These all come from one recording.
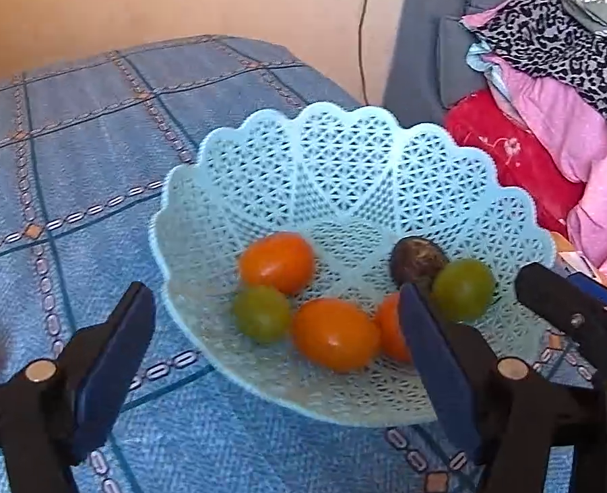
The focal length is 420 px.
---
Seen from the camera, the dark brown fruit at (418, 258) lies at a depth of 9.0 in.
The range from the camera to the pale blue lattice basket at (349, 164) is 11.2 in.
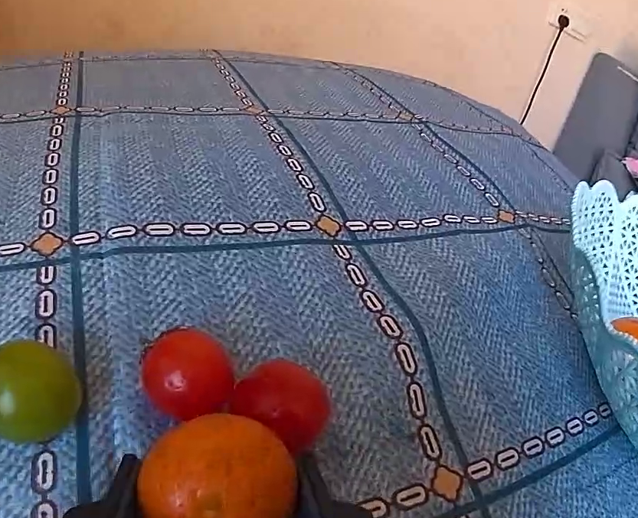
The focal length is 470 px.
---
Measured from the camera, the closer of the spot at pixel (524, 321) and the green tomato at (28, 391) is the green tomato at (28, 391).
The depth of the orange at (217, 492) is 3.4 in.
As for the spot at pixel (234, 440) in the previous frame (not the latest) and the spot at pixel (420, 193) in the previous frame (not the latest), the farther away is the spot at pixel (420, 193) in the previous frame (not the latest).
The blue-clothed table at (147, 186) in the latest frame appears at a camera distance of 8.1 in.
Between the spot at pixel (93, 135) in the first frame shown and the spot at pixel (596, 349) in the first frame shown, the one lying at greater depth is the spot at pixel (93, 135) in the first frame shown.
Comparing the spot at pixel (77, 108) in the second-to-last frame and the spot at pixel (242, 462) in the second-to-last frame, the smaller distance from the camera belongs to the spot at pixel (242, 462) in the second-to-last frame.
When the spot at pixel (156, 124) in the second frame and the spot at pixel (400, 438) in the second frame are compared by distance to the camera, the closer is the spot at pixel (400, 438) in the second frame.
